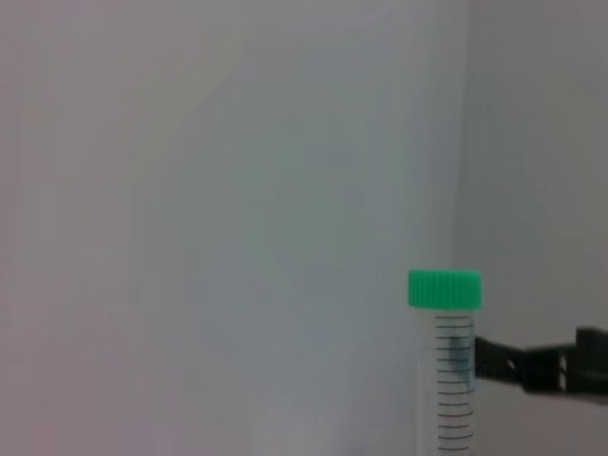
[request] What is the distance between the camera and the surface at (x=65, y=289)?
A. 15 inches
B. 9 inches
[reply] A
